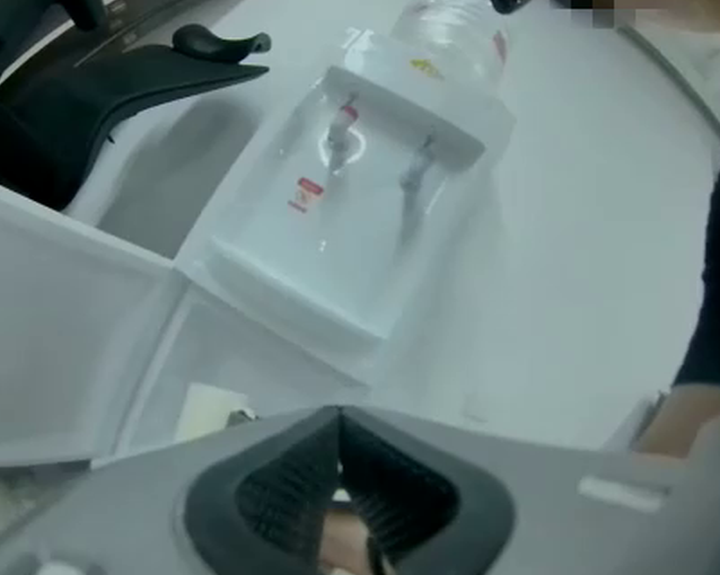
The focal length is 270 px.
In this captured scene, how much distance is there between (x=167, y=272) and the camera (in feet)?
0.857

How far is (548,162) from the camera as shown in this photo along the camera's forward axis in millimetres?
798

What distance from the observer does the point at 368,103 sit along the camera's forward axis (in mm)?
298

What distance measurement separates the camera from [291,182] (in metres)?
0.302

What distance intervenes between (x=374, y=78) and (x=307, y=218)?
0.678 feet

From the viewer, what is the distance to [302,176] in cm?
30.3

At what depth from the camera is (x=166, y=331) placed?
0.288m

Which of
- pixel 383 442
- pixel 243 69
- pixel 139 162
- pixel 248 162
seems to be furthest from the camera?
pixel 139 162

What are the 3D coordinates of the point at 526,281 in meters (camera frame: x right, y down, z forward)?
(0.509, -0.015, 0.770)

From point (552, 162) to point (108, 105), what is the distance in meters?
1.217

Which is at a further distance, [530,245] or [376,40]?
[530,245]

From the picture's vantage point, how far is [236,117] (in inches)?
29.42

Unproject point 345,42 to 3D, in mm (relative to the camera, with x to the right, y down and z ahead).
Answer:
(-11, -339, 292)

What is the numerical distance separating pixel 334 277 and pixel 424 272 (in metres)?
0.103

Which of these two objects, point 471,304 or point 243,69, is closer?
point 243,69

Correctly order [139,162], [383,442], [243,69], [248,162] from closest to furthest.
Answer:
[383,442], [248,162], [243,69], [139,162]

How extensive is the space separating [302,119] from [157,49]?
28.83 inches

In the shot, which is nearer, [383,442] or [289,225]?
[383,442]

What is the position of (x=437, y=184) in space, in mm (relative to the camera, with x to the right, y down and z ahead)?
(95, -123, 309)

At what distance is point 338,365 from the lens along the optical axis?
28.3cm

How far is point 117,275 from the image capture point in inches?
8.49

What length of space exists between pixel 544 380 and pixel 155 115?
64.40 inches

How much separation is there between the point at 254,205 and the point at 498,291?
0.716 metres
